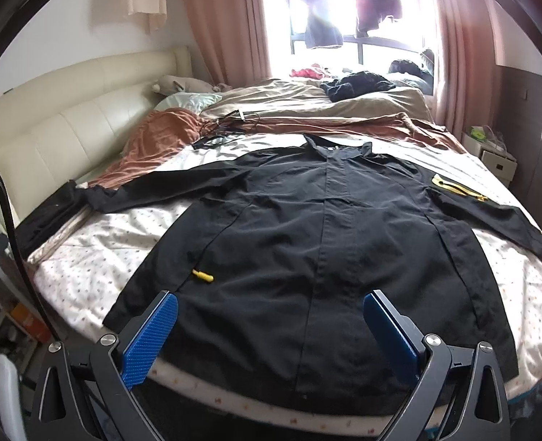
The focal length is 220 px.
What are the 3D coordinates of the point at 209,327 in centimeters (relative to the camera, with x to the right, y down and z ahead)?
(-6.8, 11.7, 21.8)

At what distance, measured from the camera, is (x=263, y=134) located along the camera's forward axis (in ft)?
2.932

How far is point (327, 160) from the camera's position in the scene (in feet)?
1.939

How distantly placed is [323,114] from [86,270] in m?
1.056

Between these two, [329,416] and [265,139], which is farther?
[265,139]

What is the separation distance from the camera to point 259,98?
1250 mm

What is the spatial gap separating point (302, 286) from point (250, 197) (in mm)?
244

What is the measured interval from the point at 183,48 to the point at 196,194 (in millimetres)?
1736

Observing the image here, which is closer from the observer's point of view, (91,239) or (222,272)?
(222,272)

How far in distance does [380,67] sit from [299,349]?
2684 mm

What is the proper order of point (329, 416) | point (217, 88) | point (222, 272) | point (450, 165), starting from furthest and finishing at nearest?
point (217, 88)
point (450, 165)
point (222, 272)
point (329, 416)

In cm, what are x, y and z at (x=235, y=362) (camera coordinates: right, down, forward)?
(-3.6, 14.2, 19.0)

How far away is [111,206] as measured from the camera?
495 millimetres

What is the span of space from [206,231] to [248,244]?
8.3 cm

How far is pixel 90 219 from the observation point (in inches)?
18.37

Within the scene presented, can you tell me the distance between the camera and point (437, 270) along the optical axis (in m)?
0.251

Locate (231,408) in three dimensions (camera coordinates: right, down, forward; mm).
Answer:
(-41, 196, 170)

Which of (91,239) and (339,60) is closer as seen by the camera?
(91,239)

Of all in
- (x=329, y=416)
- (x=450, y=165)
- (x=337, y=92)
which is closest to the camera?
(x=329, y=416)

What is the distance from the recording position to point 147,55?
3.509 feet

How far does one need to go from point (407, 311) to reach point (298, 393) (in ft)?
0.513

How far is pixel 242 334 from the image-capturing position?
8.31 inches

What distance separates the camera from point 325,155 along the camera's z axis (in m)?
0.618
